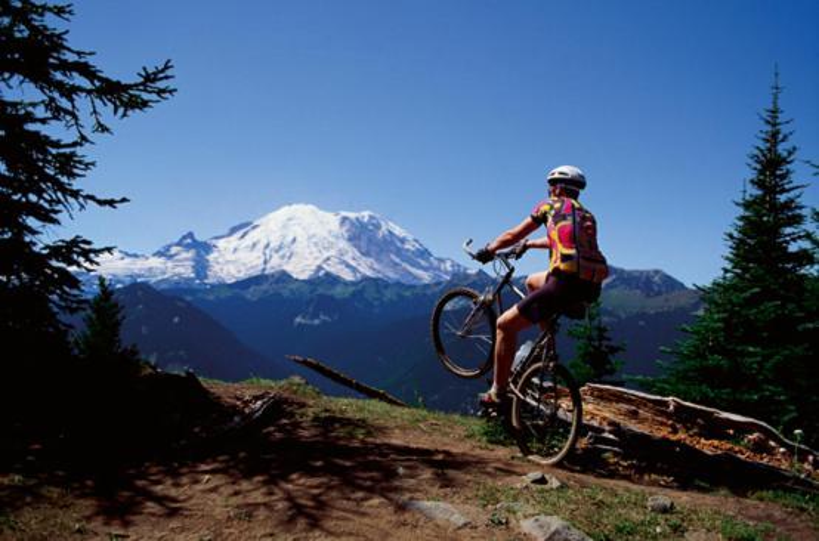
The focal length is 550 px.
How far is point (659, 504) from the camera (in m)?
6.316
